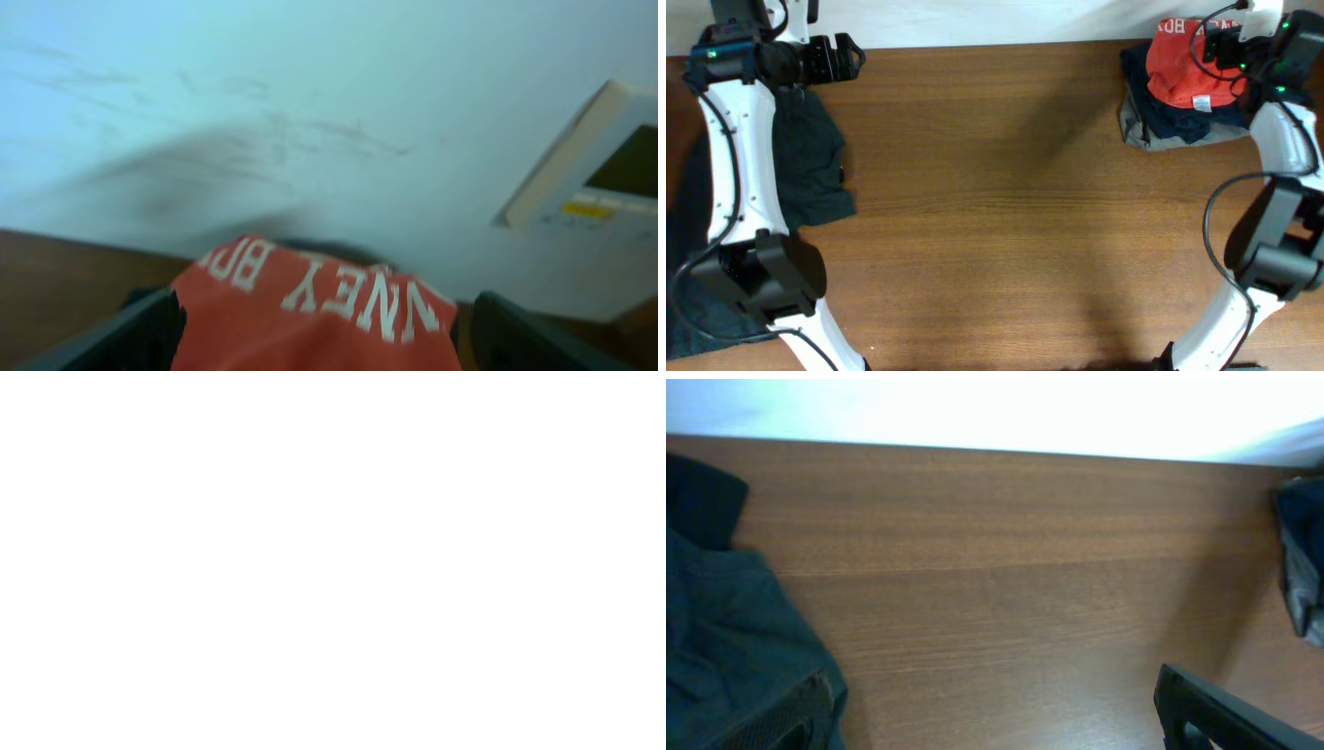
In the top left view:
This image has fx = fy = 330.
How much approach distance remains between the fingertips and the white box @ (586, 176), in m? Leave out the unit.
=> 0.138
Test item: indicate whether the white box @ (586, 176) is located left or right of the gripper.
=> right
